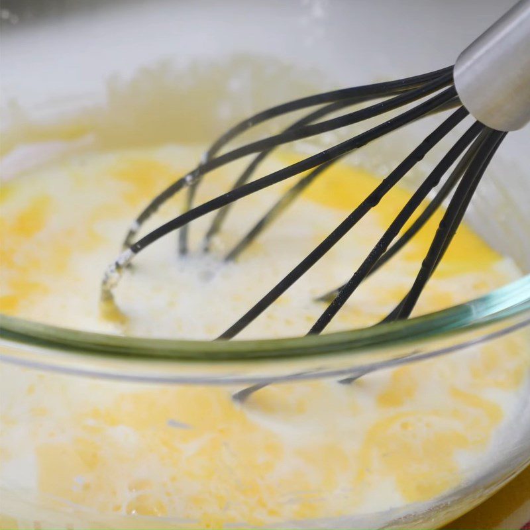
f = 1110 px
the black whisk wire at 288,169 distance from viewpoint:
12.9 inches.
